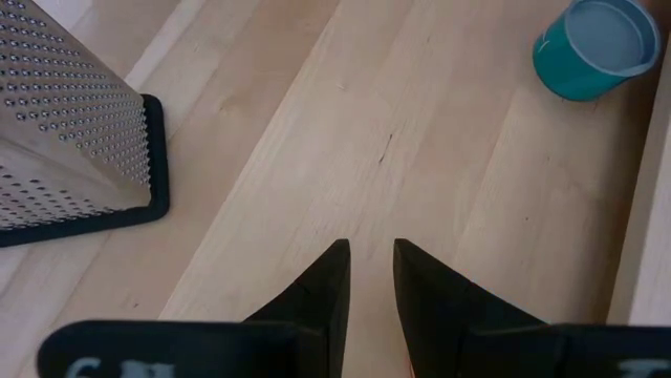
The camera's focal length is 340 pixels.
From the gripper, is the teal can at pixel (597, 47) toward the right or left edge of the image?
right

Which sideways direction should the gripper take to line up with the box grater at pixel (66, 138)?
left

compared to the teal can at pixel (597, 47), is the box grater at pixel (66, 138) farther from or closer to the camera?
closer

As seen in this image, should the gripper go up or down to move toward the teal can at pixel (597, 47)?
up

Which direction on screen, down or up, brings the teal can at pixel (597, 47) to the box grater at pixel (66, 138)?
down

